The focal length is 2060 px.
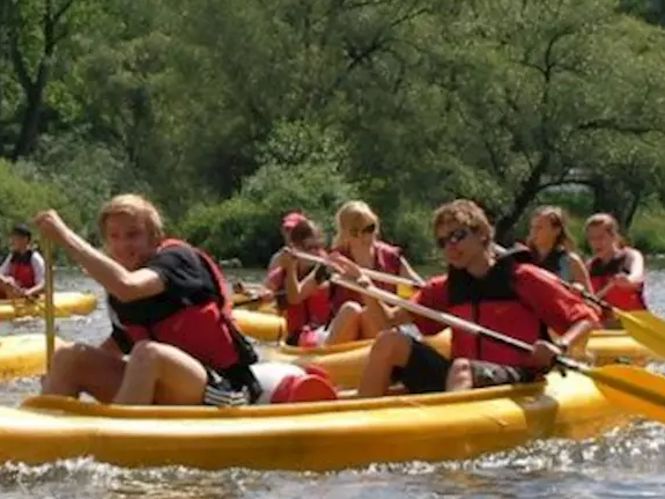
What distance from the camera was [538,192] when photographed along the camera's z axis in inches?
1480

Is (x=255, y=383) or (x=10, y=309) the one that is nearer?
(x=255, y=383)

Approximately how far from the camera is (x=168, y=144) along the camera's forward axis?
37741 mm

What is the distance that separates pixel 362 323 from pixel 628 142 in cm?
2456

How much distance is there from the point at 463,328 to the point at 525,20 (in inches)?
1097

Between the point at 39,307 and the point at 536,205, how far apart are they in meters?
21.7

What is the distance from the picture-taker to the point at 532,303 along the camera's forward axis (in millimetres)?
9491

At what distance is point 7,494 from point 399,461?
1693 mm

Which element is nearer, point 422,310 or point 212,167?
point 422,310

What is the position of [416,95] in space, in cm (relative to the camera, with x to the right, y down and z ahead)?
(145, -265, 3549)

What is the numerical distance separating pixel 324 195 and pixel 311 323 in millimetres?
20586

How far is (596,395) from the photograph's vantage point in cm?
972

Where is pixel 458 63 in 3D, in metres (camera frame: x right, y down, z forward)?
(2.18, -3.22, 35.60)

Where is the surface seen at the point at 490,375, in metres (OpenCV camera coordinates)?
(0.72, 0.57, 9.44)

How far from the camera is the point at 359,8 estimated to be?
35697 millimetres

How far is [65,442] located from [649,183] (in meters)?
29.9

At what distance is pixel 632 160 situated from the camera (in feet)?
119

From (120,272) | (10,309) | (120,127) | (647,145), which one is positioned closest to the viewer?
(120,272)

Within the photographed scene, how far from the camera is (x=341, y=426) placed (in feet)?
28.2

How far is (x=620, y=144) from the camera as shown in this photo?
36226 mm

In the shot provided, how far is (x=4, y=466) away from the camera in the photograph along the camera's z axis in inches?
323

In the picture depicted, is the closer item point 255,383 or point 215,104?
point 255,383

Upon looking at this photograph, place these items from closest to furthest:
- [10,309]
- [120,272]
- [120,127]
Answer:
[120,272] < [10,309] < [120,127]
